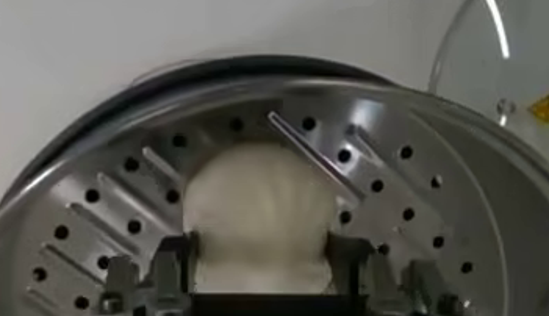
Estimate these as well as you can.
<question>Tell me how far into the scene point (390, 61) sits, measured from the camera. Report lengths in cm.</question>
<answer>41.7 cm</answer>
<question>What's the camera depth reading for point (169, 307), in cm?</question>
<answer>15.1 cm</answer>
<question>What distance separates point (513, 121) from point (121, 0), in cm?</question>
<answer>33.3 cm</answer>
<question>At what distance from the camera does point (279, 53) appear, in cm?</question>
<answer>38.7 cm</answer>
<question>Need the farther of point (513, 121) and point (344, 132) from the camera.</question>
<answer>point (513, 121)</answer>
